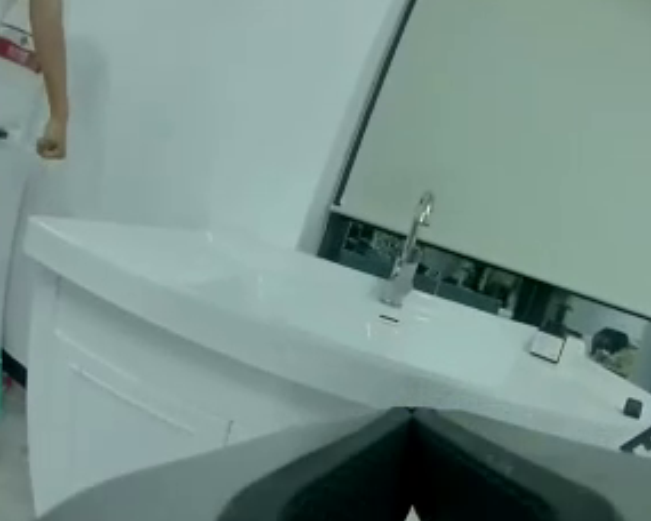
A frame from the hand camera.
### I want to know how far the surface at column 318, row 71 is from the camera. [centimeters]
It's 83.6 centimeters away.

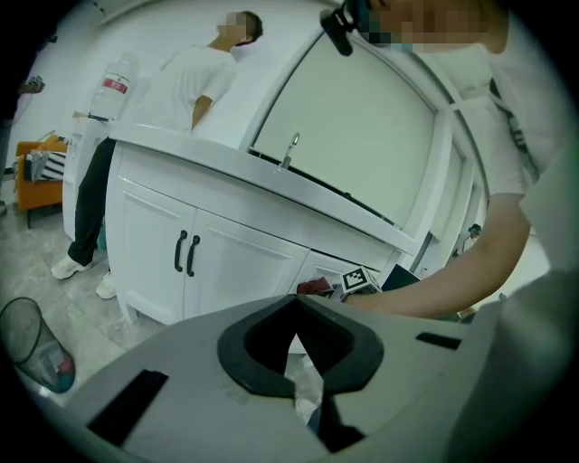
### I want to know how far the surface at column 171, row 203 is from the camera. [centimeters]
It's 25.7 centimeters away.

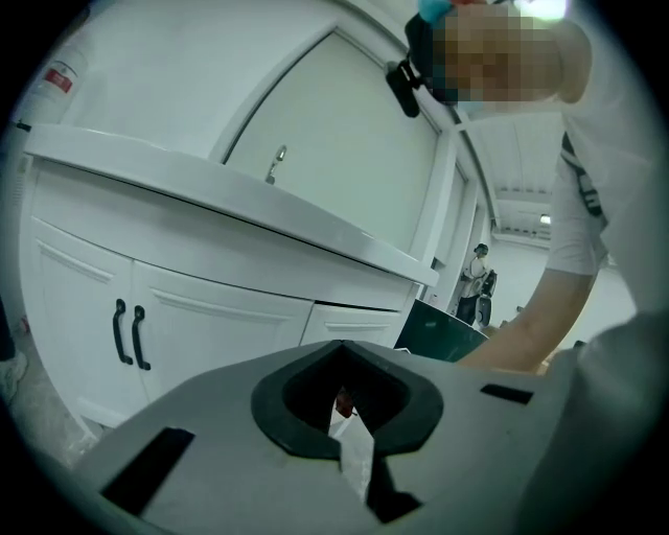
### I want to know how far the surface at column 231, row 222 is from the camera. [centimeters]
It's 17.8 centimeters away.

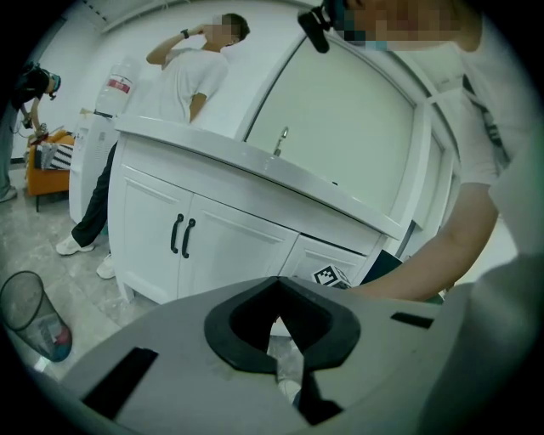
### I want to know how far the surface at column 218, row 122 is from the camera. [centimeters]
It's 62.7 centimeters away.

